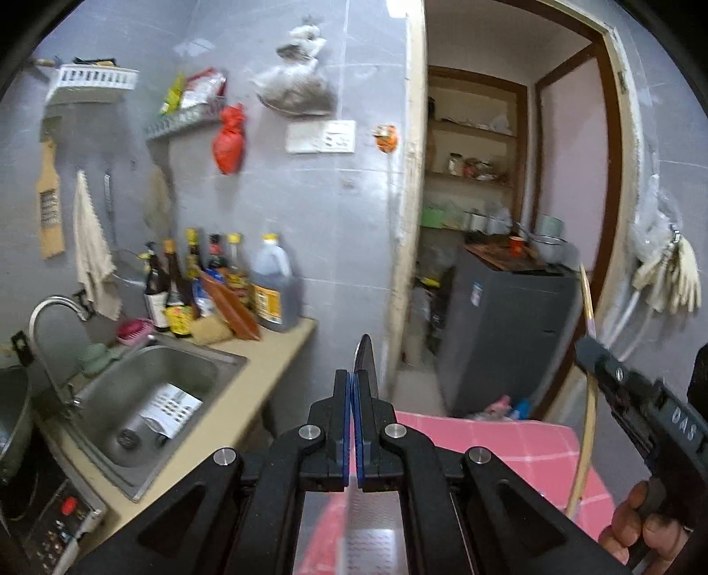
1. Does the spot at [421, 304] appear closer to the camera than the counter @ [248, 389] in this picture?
No
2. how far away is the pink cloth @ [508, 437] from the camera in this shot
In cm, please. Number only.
39.6
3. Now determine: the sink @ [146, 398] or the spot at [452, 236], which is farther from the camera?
spot at [452, 236]
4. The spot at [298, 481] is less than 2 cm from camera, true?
No
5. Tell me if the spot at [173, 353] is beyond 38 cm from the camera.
Yes
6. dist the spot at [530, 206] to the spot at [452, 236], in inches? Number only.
24.8
